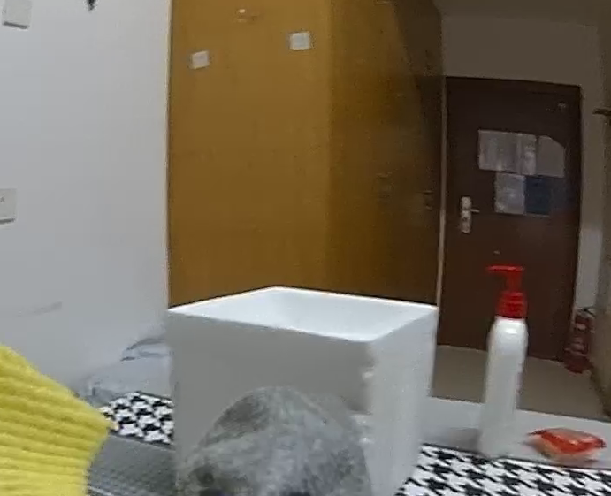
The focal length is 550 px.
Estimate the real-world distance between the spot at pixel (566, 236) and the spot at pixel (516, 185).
Around 0.52 m
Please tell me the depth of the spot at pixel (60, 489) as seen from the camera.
Around 0.17 m
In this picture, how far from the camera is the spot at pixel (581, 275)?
Around 3.66 m
